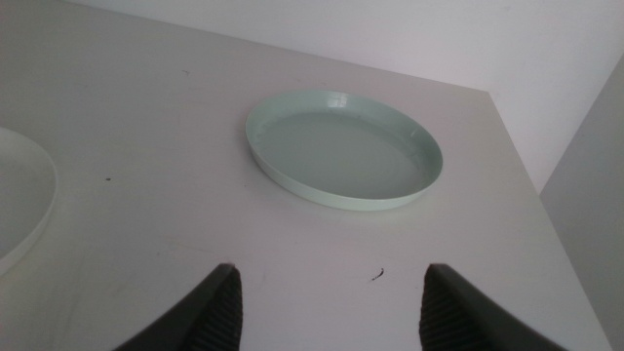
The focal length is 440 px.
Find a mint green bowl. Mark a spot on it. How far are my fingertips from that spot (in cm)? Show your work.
Where the fingertips would meet: pixel (332, 296), depth ~ 11.9 cm
Mint green bowl: pixel (341, 149), depth ~ 42.5 cm
Ahead = object depth - fingertip depth = 42.5 - 11.9 = 30.6 cm
Right of the fingertips ~ 2.8 cm
Down from the fingertips ~ -5.9 cm
Distance = sqrt(ahead**2 + right**2 + down**2) = sqrt(30.6**2 + 2.8**2 + (-5.9)**2) = 31.3 cm
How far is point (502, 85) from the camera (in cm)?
61.2
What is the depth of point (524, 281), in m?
0.320
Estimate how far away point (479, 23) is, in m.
0.568
